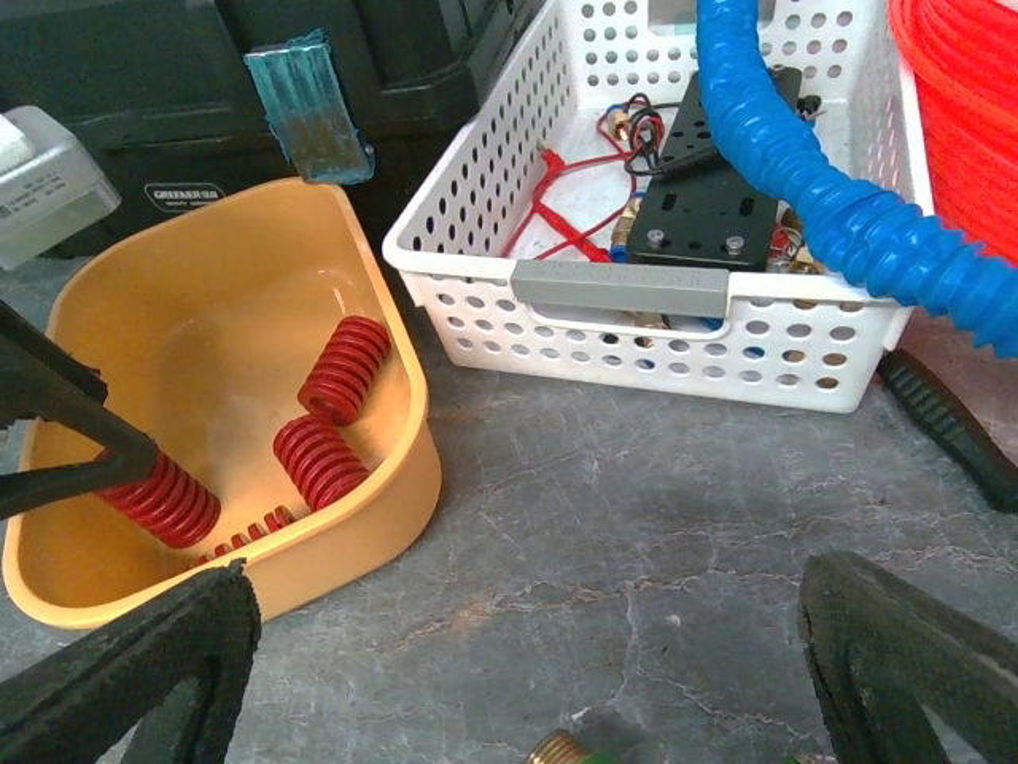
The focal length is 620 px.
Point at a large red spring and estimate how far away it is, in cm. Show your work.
Position in the image: (334, 390)
Edge pixels: (320, 356), (373, 382)
Size in the image = √((373 − 320)² + (382 − 356)²) = 59 px
True size ≈ 2.9 cm
Depth = focal length × true size ÷ size in the image = 620 × 2.9 ÷ 59 = 30.5 cm
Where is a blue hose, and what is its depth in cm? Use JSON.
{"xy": [870, 237], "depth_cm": 18.0}
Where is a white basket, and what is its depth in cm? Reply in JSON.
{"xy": [800, 343], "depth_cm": 23.2}
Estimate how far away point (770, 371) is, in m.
0.25
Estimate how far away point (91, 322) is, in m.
0.33
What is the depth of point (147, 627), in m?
0.07
